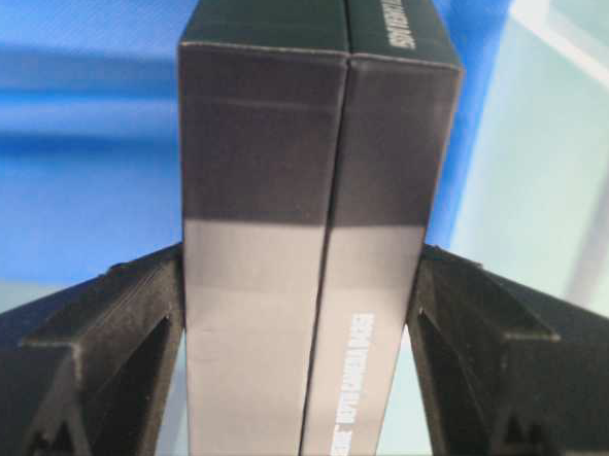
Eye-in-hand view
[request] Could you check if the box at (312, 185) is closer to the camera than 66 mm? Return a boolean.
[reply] False
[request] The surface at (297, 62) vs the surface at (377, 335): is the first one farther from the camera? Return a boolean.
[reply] False
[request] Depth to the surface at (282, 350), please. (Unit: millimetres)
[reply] Maybe 152 mm.
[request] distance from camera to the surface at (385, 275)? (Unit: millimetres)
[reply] Approximately 139 mm.
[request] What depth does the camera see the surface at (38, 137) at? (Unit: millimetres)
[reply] I'd say 238 mm.
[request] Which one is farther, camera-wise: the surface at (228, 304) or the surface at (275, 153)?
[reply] My answer is the surface at (228, 304).
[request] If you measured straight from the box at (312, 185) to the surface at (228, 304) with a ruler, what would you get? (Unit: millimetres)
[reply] Estimated: 35 mm.
